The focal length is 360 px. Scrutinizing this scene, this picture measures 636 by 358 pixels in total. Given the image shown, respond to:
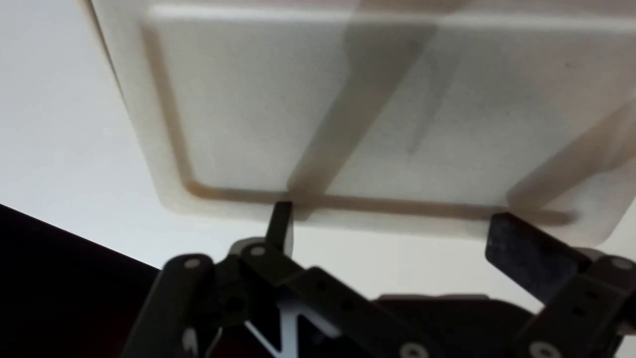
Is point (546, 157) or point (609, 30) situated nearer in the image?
point (609, 30)

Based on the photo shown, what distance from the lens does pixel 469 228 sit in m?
0.160

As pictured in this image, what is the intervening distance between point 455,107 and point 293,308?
0.087 metres

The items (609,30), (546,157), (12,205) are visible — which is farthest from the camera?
(12,205)

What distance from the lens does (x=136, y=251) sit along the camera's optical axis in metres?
0.320

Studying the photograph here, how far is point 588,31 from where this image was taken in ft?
0.357

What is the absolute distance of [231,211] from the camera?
0.169 m

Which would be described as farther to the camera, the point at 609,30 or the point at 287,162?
the point at 287,162

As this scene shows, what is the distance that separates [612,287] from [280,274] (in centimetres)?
9.0

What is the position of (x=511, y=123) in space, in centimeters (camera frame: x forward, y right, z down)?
(12.9, 6.8, -2.0)

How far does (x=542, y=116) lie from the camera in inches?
4.99

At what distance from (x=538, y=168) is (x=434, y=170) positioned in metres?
0.039

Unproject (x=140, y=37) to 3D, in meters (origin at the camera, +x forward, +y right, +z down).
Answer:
(0.125, -0.061, -0.049)

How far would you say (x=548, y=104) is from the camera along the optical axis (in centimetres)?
12.4

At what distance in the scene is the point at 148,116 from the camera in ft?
0.468

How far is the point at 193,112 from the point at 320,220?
0.232 ft

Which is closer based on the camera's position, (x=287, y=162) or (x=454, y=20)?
(x=454, y=20)

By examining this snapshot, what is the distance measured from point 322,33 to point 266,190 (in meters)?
0.071

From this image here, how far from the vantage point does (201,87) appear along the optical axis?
0.437 ft

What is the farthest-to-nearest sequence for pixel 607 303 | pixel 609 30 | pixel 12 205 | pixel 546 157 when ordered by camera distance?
pixel 12 205, pixel 546 157, pixel 609 30, pixel 607 303

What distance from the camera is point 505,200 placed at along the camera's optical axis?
0.150m

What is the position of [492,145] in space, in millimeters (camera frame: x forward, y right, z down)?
(136, 64, -13)

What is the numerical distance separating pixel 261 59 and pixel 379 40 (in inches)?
1.58
